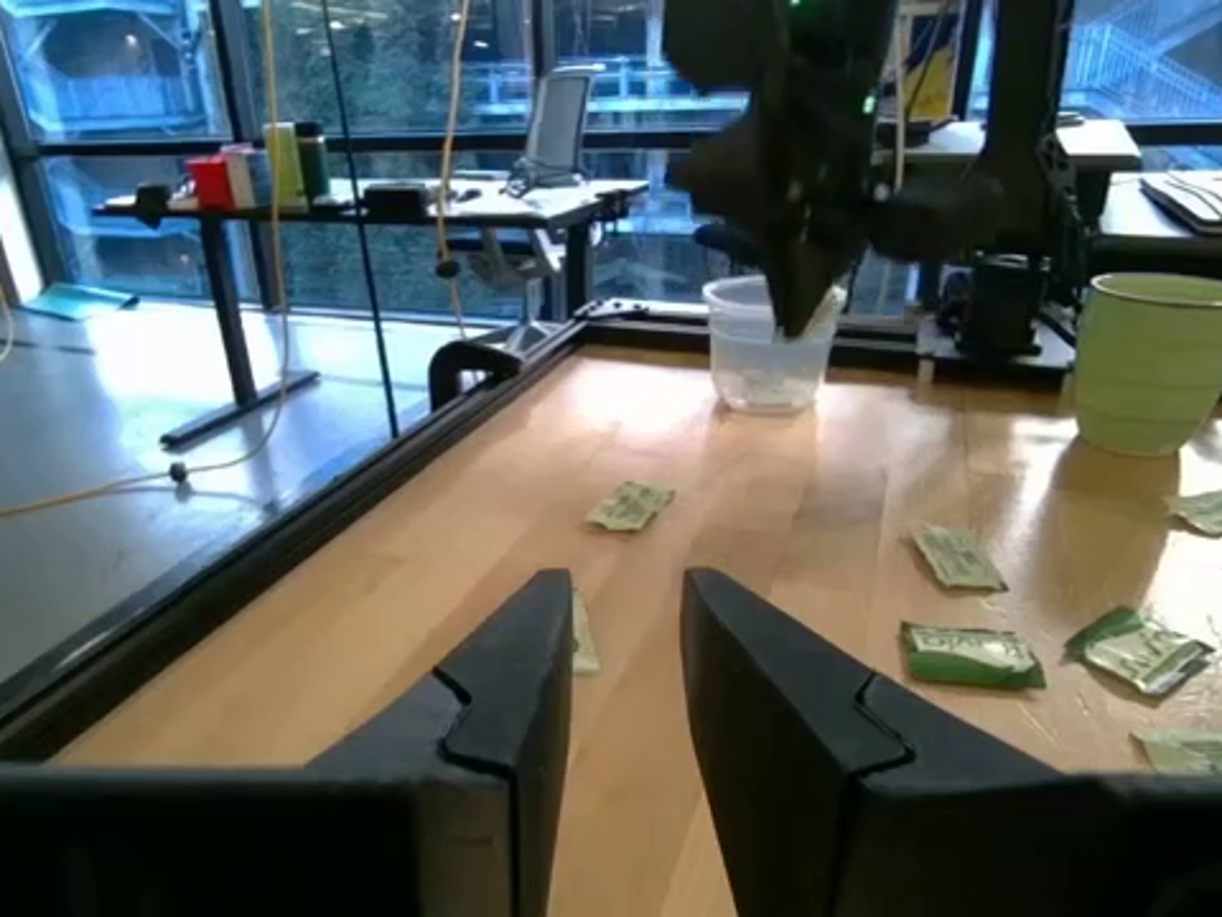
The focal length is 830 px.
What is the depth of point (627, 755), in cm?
31.5
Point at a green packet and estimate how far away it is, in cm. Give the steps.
Position in the image: (958, 653)
Endpoints: (905, 650), (1037, 662)
Size in pixels = sqrt((1037 - 905)^2 + (662 - 650)^2) = 133 px
True size ≈ 5.4 cm
Depth = focal length * true size / size in pixels = 830 * 5.4 / 133 = 33.7 cm
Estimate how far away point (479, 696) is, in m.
0.069
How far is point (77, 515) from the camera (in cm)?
249.2
